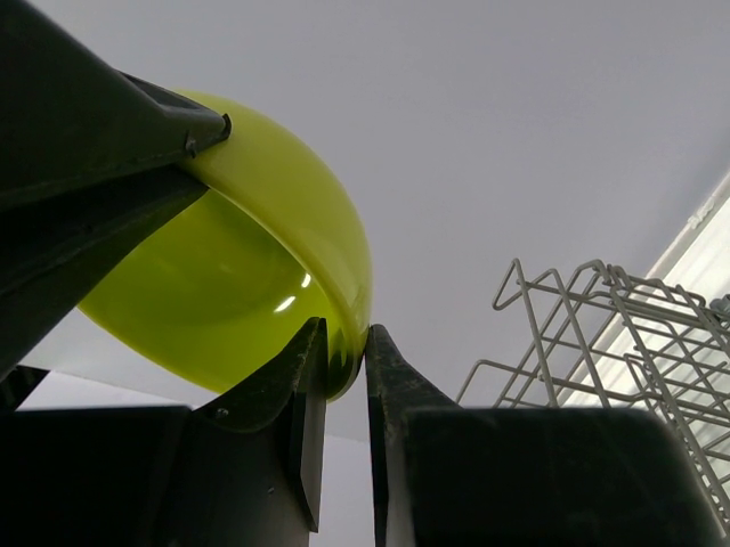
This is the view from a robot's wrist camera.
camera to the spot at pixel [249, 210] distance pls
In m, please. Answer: 0.094 meters, roughly.
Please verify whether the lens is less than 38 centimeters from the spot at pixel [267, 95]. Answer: no
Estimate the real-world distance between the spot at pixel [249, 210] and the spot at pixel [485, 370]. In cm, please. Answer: It comes to 71.1 centimeters.
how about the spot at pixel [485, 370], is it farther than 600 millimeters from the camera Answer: yes
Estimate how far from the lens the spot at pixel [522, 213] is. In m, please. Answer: It's about 0.571 meters away.
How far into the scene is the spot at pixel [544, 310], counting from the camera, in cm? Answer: The spot at pixel [544, 310] sits about 65.7 centimeters away.
